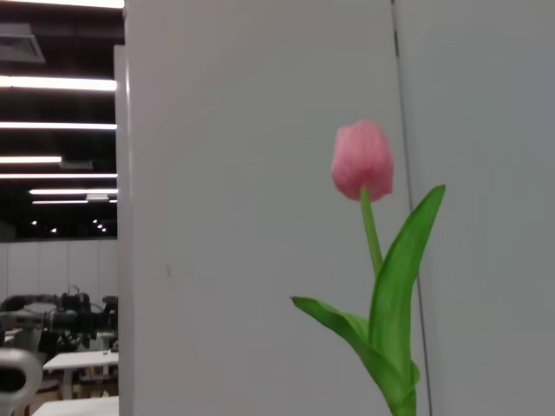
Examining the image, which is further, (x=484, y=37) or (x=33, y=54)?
(x=33, y=54)

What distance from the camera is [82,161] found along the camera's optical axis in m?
6.644

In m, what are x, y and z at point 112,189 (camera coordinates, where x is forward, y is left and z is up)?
(6.683, 1.868, 0.169)

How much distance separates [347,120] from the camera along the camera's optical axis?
2.391 feet

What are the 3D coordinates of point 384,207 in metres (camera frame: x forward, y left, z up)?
(0.715, -0.161, -0.006)

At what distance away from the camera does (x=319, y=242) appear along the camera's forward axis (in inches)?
27.52

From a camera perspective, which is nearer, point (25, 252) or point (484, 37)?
point (484, 37)

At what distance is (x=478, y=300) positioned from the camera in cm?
61.9

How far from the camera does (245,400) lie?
66.0 cm

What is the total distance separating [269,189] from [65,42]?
487.0cm

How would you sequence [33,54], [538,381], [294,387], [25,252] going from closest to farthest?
[538,381], [294,387], [33,54], [25,252]

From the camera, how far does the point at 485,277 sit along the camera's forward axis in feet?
2.012

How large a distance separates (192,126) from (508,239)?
40.1 cm

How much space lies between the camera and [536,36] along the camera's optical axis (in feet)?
1.934

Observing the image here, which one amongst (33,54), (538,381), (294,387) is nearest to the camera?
(538,381)

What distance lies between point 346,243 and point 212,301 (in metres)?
0.187

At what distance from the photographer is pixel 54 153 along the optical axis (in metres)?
6.380

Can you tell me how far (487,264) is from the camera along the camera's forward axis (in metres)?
0.611

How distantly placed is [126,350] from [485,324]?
42.1 centimetres

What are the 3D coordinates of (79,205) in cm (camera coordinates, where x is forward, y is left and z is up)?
(666.1, 226.4, -3.6)

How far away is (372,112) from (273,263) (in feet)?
0.812

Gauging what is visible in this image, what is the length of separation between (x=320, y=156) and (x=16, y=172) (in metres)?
6.563

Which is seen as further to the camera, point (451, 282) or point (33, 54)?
point (33, 54)
